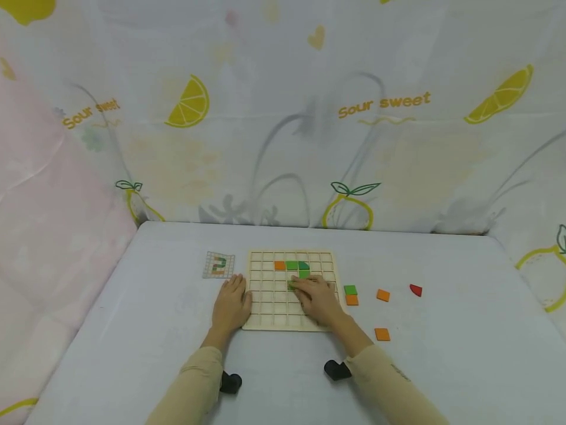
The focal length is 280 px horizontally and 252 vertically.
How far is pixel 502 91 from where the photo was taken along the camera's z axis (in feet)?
1.652

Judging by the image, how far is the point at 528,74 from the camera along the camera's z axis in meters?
0.483

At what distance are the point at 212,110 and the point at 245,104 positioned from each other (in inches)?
2.75

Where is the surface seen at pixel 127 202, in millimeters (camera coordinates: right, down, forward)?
(-427, -30, 738)

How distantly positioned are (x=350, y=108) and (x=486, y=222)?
0.488 m

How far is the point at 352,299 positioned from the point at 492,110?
1.588 ft

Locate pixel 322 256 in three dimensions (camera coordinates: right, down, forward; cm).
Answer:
(9.6, 12.1, 69.5)

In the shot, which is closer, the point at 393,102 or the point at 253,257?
the point at 393,102

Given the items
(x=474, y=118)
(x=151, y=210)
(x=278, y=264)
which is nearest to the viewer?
(x=474, y=118)

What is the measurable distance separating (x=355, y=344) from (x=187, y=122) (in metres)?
0.564

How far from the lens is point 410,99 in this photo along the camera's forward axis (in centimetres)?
50.3

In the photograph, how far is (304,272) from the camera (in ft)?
2.151

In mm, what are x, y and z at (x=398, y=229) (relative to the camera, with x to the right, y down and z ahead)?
(308, 51, 761)

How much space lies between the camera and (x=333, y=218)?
755 millimetres

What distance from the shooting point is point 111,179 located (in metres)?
0.677

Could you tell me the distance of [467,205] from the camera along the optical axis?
68.8 cm

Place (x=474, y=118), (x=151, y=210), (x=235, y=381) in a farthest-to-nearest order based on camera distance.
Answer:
(x=151, y=210)
(x=474, y=118)
(x=235, y=381)

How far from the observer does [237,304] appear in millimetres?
570

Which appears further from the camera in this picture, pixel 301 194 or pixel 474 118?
pixel 301 194

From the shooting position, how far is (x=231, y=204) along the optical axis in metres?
0.717

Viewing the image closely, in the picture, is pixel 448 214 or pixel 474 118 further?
pixel 448 214

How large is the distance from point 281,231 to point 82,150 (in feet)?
1.704

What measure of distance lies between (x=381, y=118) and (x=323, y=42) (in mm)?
187
